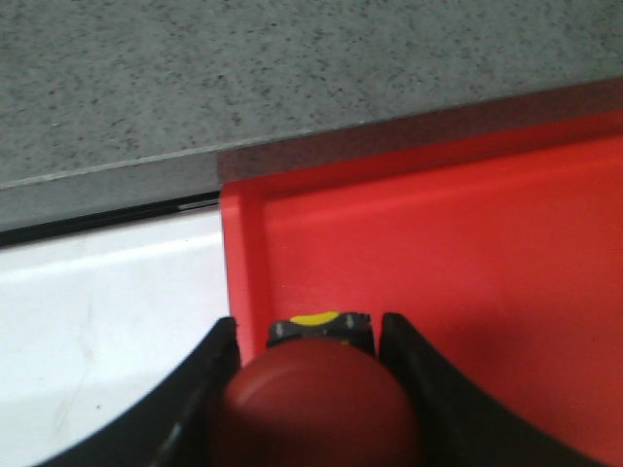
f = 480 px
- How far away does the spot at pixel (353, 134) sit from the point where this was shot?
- 25.6 centimetres
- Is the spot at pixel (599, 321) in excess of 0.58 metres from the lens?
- no
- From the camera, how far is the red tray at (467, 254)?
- 31.5 centimetres
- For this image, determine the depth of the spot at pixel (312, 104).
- 25.4 centimetres
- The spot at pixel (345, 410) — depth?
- 8.1 centimetres
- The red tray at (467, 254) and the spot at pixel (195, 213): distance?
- 19.0 centimetres
